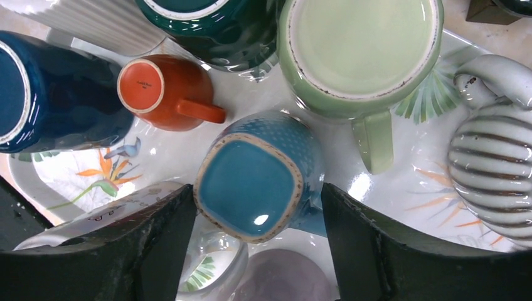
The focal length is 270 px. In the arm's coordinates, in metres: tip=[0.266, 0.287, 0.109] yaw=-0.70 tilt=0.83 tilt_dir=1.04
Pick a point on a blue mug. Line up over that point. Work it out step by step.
Blue mug: at (259, 184)
Going straight down, the gripper lands at: (259, 189)
Gap right in the image ≈ 0.004 m
Gap up in the image ≈ 0.006 m
Image right, in the arm's axes = (cos(yaw), sin(yaw)) = (cos(-0.70), sin(-0.70)) = (0.765, -0.644)
Image up, in the arm's axes = (-sin(yaw), cos(yaw)) = (0.644, 0.765)
Move = gap right * image right + gap up * image up = 0.004 * (0.765, -0.644) + 0.006 * (0.644, 0.765) = (0.007, 0.002) m
Goal = tip + move = (0.266, 0.287) + (0.007, 0.002) = (0.273, 0.289) m
Length of the move = sqrt(0.007^2 + 0.002^2) = 0.007 m
Lined up to begin with (within 0.02 m)? 0.007 < 0.02, so yes
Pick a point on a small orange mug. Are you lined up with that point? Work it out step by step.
Small orange mug: at (165, 88)
Going straight down, the gripper lands at: (259, 189)
Gap right in the image ≈ -0.073 m
Gap up in the image ≈ 0.062 m
Image right, in the arm's axes = (cos(yaw), sin(yaw)) = (cos(-0.70), sin(-0.70)) = (0.765, -0.644)
Image up, in the arm's axes = (-sin(yaw), cos(yaw)) = (0.644, 0.765)
Move = gap right * image right + gap up * image up = -0.073 * (0.765, -0.644) + 0.062 * (0.644, 0.765) = (-0.016, 0.094) m
Goal = tip + move = (0.266, 0.287) + (-0.016, 0.094) = (0.250, 0.381) m
Length of the move = sqrt((-0.016)^2 + 0.094^2) = 0.095 m
Lined up (within 0.02 m)? 0.095 >= 0.02, so no
